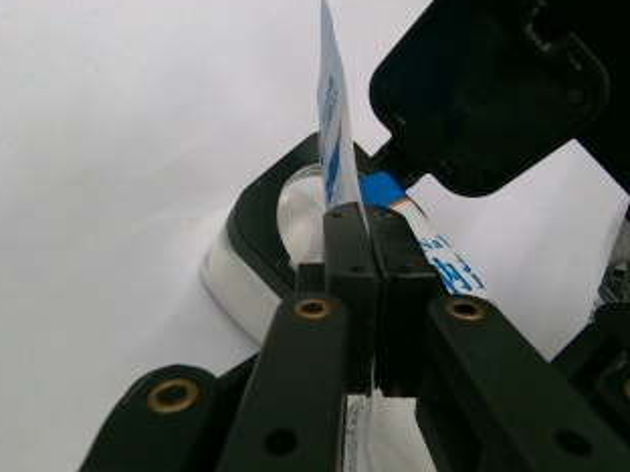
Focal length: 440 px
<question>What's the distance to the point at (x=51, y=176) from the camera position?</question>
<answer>That's 218 millimetres.</answer>
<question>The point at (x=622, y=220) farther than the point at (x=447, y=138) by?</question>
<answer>The point at (x=622, y=220) is 215 millimetres farther back.</answer>
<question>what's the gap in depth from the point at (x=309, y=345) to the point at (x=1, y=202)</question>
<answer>That's about 137 millimetres.</answer>
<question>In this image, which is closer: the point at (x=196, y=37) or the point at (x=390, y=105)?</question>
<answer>Looks like the point at (x=390, y=105).</answer>
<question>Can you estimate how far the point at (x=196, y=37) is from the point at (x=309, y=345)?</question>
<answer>Estimated: 273 millimetres.</answer>
